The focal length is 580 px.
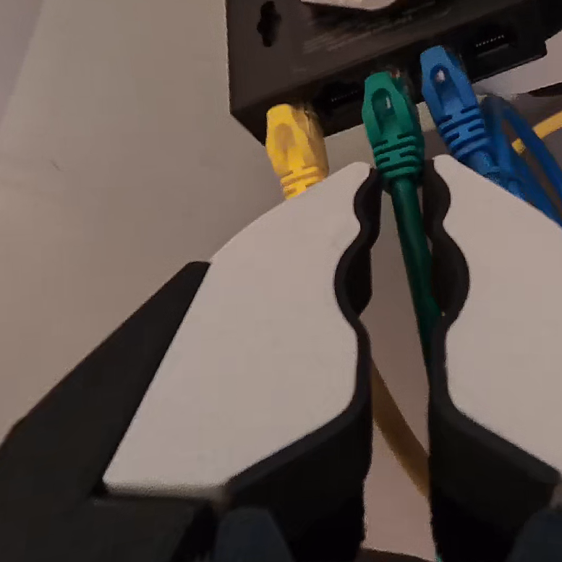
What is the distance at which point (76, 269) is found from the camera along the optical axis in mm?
349

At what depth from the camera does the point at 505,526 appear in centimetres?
7.2

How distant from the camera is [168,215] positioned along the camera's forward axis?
321 mm

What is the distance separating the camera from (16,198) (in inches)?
14.28

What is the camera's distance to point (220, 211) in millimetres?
308

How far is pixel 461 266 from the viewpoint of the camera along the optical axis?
0.090m
